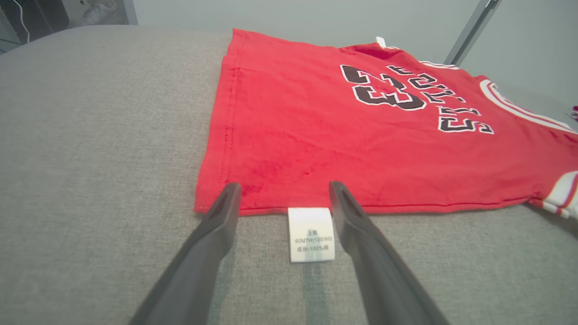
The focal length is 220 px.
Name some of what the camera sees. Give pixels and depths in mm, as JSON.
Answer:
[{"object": "white care label", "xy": [311, 234], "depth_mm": 130}, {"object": "garment", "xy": [361, 136], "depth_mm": 194}]

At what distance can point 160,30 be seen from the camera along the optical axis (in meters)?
0.34

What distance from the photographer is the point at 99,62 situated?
9.29 inches

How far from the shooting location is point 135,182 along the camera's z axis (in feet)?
0.46

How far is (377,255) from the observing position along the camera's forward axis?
0.07 meters

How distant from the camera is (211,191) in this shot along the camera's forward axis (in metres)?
0.13

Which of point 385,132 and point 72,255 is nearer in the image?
point 72,255

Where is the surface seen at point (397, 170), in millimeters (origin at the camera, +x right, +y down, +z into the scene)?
(84, 10, 171)

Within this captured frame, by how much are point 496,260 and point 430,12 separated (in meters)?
0.73

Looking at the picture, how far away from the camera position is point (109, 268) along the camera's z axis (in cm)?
10.9

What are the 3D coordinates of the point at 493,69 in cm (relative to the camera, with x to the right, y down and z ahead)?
(71.0, -30.1, 73.9)

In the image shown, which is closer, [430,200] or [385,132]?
[430,200]

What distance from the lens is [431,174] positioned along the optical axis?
0.17 metres

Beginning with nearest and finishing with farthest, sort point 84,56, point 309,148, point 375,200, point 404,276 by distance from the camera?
point 404,276 → point 375,200 → point 309,148 → point 84,56

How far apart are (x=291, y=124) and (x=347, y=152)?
0.05 metres

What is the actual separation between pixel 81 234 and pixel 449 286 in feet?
0.69

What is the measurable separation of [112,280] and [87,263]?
0.02 metres

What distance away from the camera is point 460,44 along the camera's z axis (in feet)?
2.26
